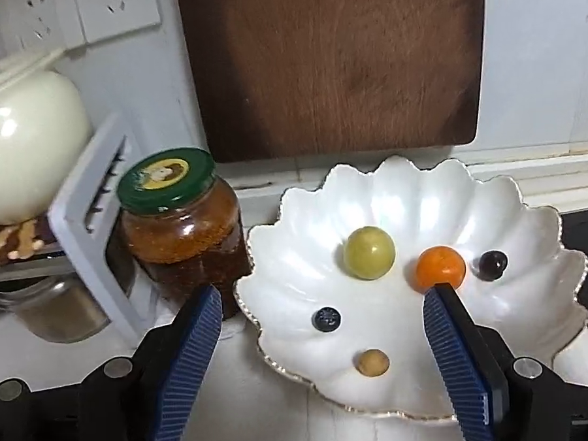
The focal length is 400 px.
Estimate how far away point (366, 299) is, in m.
0.35
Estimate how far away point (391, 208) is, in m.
0.42
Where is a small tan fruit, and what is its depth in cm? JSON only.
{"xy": [371, 362], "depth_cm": 27.7}
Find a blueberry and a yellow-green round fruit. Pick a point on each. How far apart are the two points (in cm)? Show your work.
Blueberry: at (327, 319), depth ≈ 32.2 cm
Yellow-green round fruit: at (368, 253), depth ≈ 35.1 cm
Gap across the image ≈ 6.3 cm
Depth gap = 35.1 - 32.2 = 2.9 cm
Straight-line distance = √(gap across the image² + depth gap²) = √(6.3² + 2.9²) = 6.9 cm
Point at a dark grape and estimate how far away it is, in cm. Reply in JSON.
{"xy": [492, 264], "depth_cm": 33.9}
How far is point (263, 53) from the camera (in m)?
0.34
